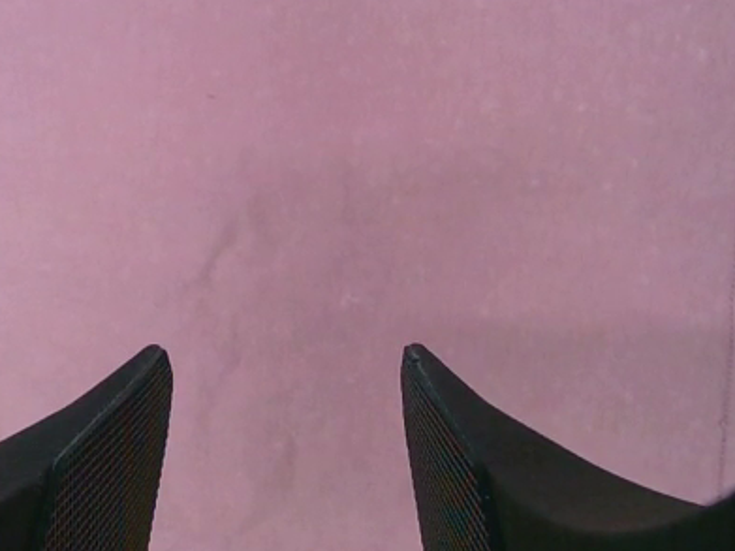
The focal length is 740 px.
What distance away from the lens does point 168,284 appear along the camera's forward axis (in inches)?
11.03

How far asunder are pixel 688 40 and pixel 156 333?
0.691 feet

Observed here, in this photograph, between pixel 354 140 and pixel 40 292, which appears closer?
pixel 354 140

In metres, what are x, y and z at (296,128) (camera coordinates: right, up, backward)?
(-0.026, 0.052, -0.262)

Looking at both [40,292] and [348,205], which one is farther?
[40,292]

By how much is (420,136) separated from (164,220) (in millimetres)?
102

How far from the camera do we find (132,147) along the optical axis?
0.277 meters

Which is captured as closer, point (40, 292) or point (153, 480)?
point (153, 480)

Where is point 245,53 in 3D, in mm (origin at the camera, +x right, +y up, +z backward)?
(-44, 80, -263)

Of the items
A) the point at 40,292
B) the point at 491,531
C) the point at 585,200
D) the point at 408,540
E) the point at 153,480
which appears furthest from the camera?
the point at 40,292

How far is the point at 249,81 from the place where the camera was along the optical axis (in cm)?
26.4

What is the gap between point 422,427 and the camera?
127 millimetres

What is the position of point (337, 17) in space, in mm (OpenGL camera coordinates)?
(-11, 89, -255)

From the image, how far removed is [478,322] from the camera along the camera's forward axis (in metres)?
0.255

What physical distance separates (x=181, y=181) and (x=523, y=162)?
12.5cm

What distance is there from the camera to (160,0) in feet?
0.881

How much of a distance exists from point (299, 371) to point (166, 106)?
0.111 metres

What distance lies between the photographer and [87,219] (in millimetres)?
285

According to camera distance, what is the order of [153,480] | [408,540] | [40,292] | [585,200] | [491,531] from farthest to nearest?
1. [40,292]
2. [408,540]
3. [585,200]
4. [153,480]
5. [491,531]

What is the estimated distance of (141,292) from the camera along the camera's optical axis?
28.3 cm

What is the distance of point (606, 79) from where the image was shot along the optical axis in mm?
238

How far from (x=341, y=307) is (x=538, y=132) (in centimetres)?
9.0

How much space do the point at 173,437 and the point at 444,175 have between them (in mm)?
146
